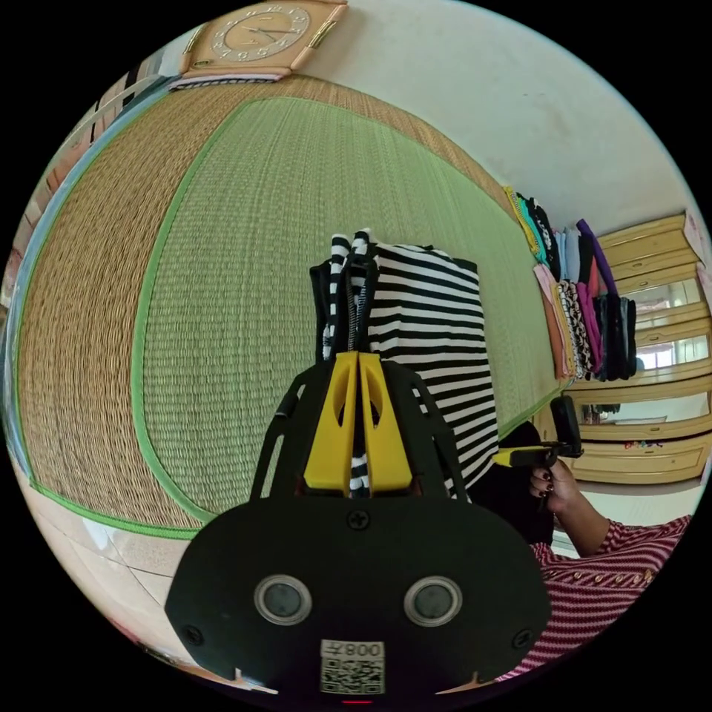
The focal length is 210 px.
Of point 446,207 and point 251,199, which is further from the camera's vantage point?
point 446,207

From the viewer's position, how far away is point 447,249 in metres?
0.351

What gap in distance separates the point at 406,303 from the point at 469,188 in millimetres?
633

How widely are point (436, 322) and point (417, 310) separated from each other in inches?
1.50

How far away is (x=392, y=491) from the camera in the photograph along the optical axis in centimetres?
6.1

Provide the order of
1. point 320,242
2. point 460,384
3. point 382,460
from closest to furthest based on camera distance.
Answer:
point 382,460, point 320,242, point 460,384

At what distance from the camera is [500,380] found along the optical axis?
381mm

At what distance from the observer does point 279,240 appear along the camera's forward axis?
20.8 centimetres

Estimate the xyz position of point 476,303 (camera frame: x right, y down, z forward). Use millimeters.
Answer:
(211, -105, 330)

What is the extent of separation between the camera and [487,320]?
380mm

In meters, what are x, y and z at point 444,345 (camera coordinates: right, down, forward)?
(0.124, -0.024, 0.286)

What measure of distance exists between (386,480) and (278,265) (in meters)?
0.226

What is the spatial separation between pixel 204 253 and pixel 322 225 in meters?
0.150

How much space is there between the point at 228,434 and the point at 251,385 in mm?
51

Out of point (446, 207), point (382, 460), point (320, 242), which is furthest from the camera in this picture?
point (446, 207)

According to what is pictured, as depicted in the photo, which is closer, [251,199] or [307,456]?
[307,456]

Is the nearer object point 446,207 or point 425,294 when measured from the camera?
point 425,294

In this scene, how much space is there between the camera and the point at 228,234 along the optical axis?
0.593 ft

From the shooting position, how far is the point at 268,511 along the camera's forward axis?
0.047 metres

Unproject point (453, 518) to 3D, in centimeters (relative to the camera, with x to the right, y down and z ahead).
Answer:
(2.6, 4.4, 4.5)

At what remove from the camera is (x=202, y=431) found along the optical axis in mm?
150

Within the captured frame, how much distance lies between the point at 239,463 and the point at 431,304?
0.984 feet

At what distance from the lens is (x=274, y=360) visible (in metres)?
0.192
